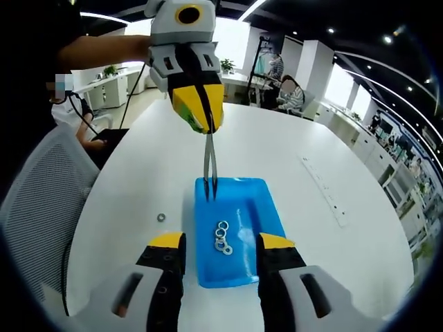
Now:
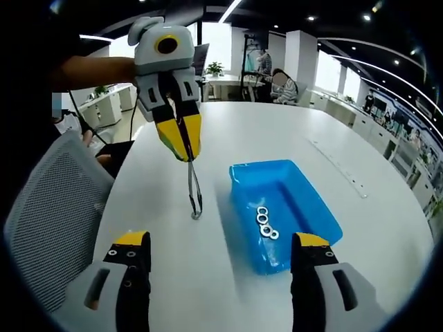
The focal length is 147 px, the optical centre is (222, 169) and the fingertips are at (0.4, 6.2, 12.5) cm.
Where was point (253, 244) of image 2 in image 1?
[203, 257]
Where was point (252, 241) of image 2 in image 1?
[203, 254]
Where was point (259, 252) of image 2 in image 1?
[207, 265]
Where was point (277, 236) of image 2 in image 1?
[231, 252]
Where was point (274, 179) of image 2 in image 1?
[244, 196]
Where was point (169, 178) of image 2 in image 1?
[154, 175]
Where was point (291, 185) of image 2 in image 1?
[259, 203]
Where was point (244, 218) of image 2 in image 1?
[199, 232]
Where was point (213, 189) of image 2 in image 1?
[182, 198]
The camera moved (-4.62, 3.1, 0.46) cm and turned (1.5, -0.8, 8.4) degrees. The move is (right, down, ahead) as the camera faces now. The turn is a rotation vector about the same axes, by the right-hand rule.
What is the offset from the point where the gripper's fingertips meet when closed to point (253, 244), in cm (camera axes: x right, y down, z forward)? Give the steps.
In image 1: (203, 257)
Lens distortion: too large to triangulate
Depth by eye ≈ 15.7 cm
Right of the camera ≈ 3.7 cm
Down from the camera ≈ 9.1 cm
Offset = (right, down, depth) - fingertips = (3.7, 9.1, 15.7) - (0.4, 6.2, 12.5) = (3.3, 2.9, 3.2) cm
If I closed now, would that point be between the fingertips? no
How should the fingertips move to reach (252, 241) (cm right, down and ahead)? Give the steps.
In image 1: (203, 254)
Lens distortion: too large to triangulate
Depth by eye ≈ 16.0 cm
Right of the camera ≈ 3.7 cm
Down from the camera ≈ 8.8 cm
Offset = (right, down, depth) - fingertips = (3.7, 8.8, 16.0) - (0.4, 6.2, 12.5) = (3.3, 2.6, 3.5) cm
If I closed now, would that point be between the fingertips? no
